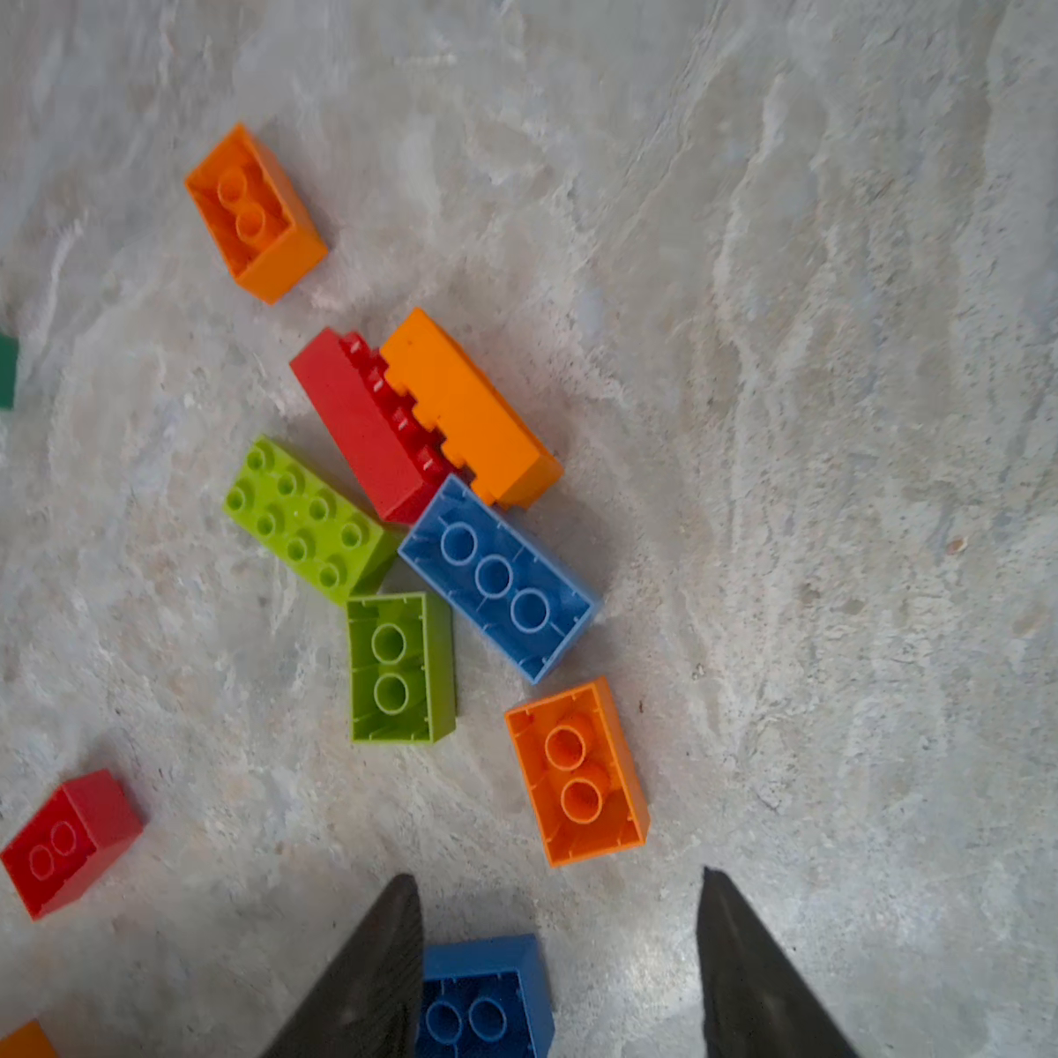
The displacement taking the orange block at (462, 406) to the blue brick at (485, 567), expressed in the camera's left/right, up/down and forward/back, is 0.7 cm right, 4.9 cm down and 0.4 cm forward.
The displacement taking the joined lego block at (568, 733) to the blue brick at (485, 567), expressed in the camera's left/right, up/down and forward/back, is 2.7 cm left, 5.1 cm up and 0.1 cm back.
